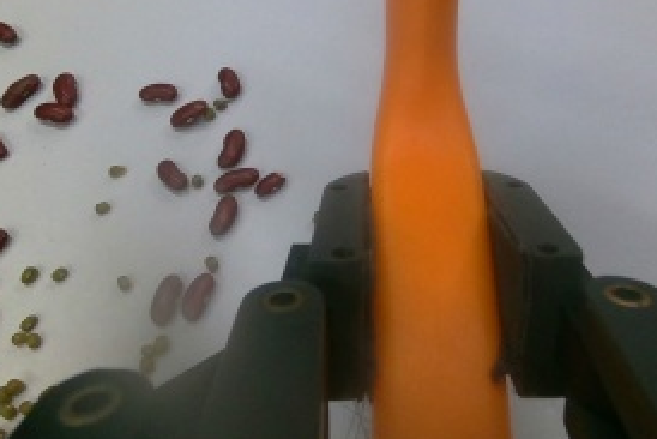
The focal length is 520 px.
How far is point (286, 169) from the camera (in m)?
0.187
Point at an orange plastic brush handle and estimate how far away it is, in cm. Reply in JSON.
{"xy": [442, 423], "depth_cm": 7.4}
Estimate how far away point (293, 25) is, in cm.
22.3
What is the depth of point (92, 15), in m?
0.234
